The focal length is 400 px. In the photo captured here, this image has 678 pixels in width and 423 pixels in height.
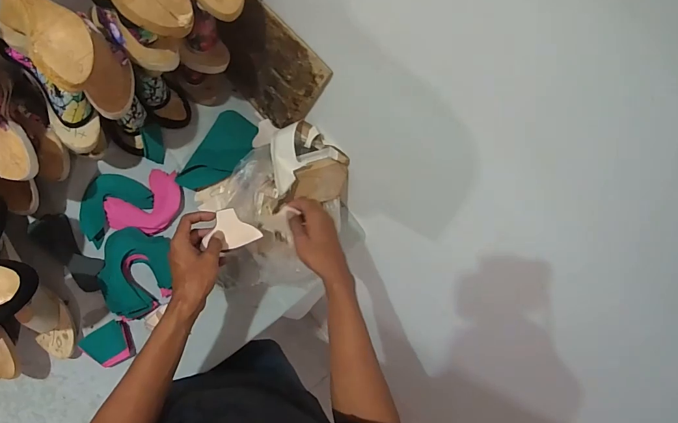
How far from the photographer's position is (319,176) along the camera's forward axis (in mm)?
726

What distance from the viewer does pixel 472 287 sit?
0.657 meters

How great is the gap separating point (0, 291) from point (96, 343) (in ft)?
0.809

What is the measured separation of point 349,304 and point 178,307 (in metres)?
0.222

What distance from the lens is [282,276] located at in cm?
66.6

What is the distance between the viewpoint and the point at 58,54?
0.367 metres

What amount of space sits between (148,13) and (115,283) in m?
0.447

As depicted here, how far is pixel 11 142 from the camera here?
423 millimetres

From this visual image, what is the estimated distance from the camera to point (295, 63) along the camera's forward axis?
2.060 feet

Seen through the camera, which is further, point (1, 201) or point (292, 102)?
point (292, 102)

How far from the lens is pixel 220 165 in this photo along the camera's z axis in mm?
731

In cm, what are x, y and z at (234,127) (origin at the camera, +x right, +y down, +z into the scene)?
(-21.0, -17.0, 78.3)

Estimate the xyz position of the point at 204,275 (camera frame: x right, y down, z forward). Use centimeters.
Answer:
(-16.7, 8.5, 48.5)

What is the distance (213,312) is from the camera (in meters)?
0.694

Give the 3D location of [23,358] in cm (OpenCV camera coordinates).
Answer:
(-53.7, 29.8, 52.4)

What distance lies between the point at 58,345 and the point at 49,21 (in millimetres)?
528

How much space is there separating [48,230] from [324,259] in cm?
49.2

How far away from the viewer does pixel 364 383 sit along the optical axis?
1.605 feet

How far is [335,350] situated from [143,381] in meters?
0.249
